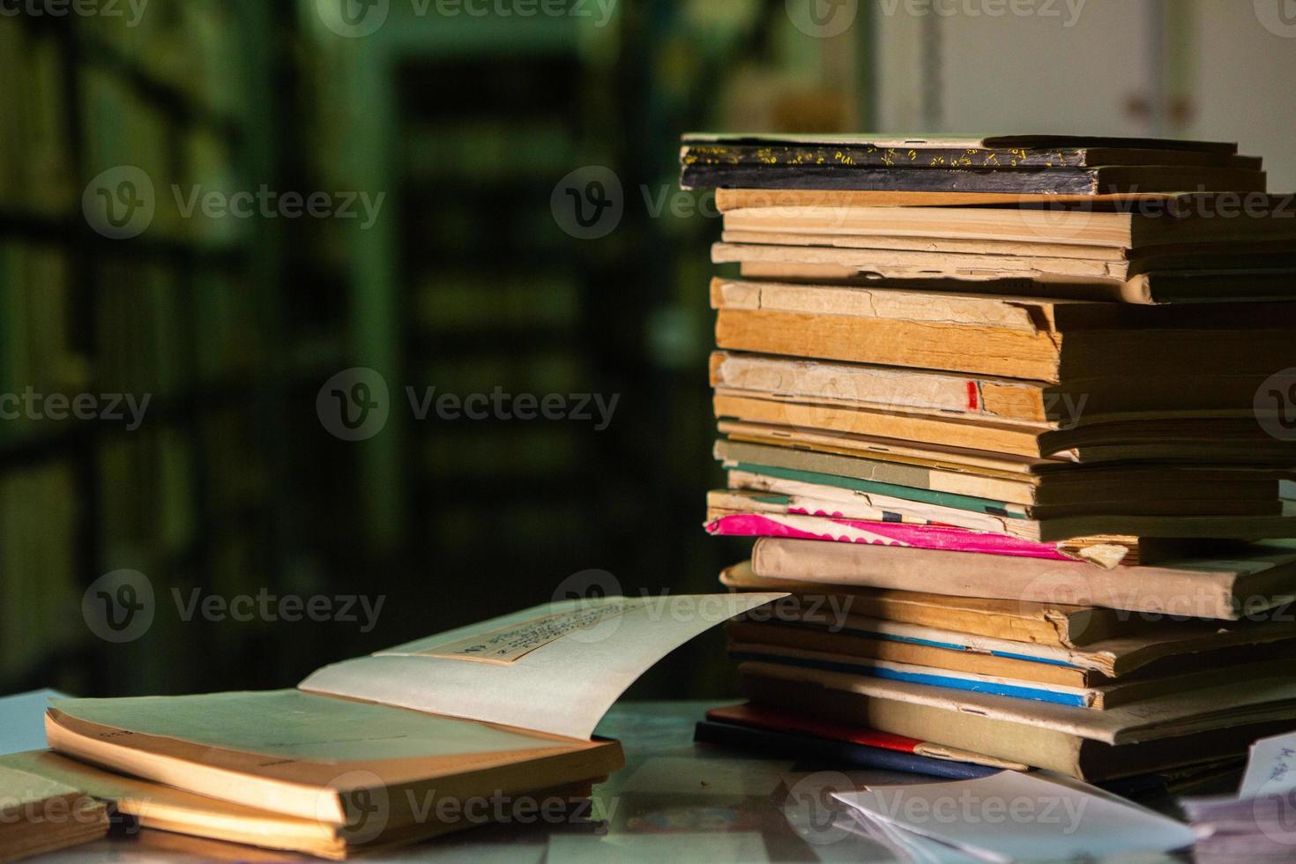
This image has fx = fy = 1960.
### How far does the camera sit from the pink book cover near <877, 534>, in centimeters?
99.5

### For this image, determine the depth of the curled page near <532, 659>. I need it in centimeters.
95.6

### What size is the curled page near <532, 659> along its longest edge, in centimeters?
23.9

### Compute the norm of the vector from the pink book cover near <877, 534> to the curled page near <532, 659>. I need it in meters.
0.187

